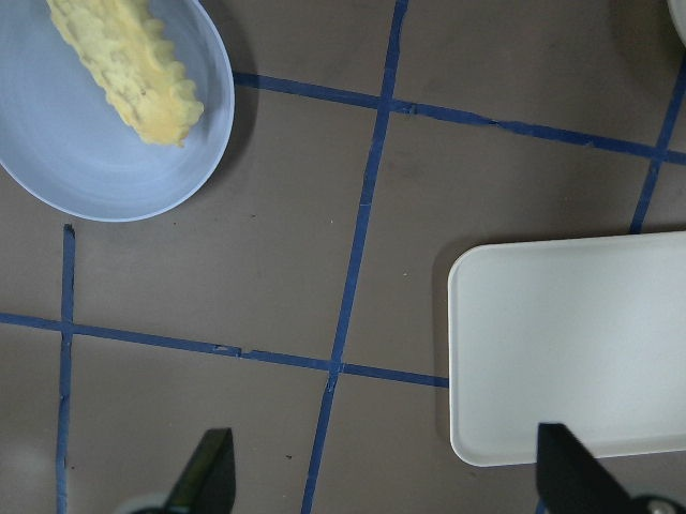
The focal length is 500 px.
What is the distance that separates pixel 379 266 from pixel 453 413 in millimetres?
159

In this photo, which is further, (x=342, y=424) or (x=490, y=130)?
(x=342, y=424)

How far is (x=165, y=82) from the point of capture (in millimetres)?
351

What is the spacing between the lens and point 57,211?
42.6cm

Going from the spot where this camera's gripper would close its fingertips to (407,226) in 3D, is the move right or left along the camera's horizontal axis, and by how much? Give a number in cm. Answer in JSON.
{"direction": "right", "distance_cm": 4.2}

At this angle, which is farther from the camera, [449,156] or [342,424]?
[342,424]

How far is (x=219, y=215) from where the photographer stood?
1.402 feet

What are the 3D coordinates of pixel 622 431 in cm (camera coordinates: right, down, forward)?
(26.7, 16.8, 47.8)

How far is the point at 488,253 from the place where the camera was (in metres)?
0.434

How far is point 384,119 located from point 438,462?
0.329 meters

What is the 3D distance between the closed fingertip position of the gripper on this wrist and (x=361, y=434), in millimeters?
339

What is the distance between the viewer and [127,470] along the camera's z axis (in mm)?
485

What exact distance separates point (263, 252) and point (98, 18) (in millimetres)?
209

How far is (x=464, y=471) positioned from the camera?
0.491 m

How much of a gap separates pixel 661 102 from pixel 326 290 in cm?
32.2

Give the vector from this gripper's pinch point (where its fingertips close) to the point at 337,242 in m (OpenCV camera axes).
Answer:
(-0.019, -0.070, 0.273)

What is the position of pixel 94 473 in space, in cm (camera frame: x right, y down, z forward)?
(-24.5, 21.2, 48.6)

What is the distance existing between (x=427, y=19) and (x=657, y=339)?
348 mm

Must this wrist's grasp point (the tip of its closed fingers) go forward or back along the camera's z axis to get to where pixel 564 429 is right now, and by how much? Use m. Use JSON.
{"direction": "back", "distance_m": 0.021}

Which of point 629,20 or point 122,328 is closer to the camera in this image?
point 629,20

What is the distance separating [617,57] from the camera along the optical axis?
40.0 centimetres

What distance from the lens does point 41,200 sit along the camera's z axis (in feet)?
1.390

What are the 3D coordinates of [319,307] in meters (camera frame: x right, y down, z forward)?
(-0.023, 0.046, 0.448)

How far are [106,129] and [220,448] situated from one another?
356 mm

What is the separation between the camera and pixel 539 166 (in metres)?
0.420
